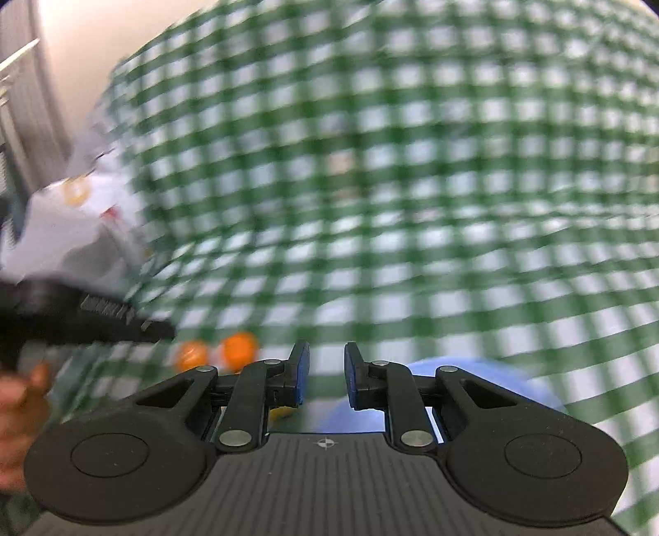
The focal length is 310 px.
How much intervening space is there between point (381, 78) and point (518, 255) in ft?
1.005

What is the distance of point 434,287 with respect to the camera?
32.0 cm

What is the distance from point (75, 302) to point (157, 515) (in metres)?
0.167

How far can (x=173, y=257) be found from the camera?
50.1cm

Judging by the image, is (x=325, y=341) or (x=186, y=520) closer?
(x=186, y=520)

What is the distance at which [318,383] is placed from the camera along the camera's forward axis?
270mm

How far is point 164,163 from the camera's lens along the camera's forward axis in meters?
0.470

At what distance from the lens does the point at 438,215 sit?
40.7cm

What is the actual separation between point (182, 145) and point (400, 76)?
1.218 feet

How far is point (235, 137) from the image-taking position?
0.444 m

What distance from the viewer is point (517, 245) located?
0.331 m

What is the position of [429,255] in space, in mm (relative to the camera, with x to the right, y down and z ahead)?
(125, -25, 361)

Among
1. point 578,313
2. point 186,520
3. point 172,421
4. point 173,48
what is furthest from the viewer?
point 173,48

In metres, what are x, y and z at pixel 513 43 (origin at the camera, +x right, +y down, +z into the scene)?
(0.285, -0.352, 0.301)

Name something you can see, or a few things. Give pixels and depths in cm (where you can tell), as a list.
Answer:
- blue dish (506,379)
- cloth (412,186): 45.4 cm

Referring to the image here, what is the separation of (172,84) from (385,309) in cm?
50.2

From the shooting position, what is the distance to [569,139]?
0.345m

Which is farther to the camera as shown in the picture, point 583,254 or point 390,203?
point 390,203
